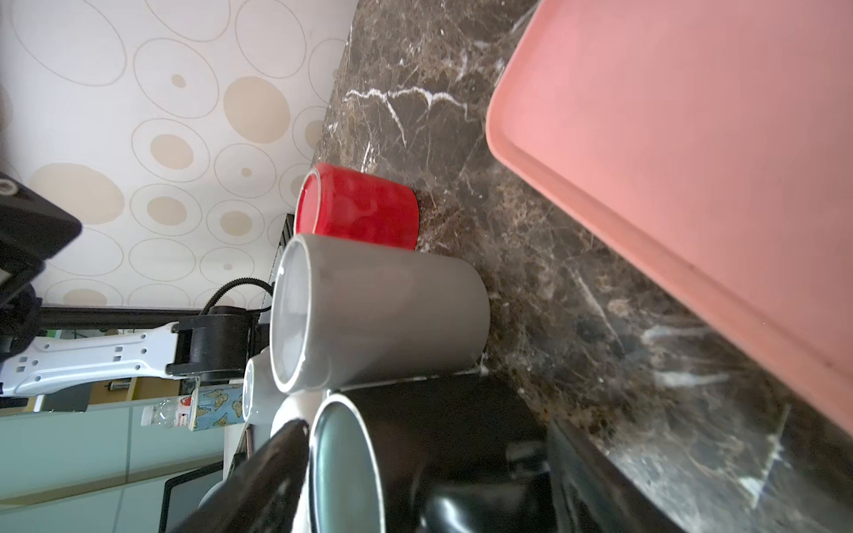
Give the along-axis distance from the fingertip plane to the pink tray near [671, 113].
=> 7.7 centimetres.
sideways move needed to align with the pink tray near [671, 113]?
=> Right by 10.5 centimetres.
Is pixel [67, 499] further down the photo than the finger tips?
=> Yes.
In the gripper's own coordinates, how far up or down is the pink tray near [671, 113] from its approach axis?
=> Up by 8.4 centimetres.
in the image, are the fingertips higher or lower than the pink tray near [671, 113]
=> Lower.
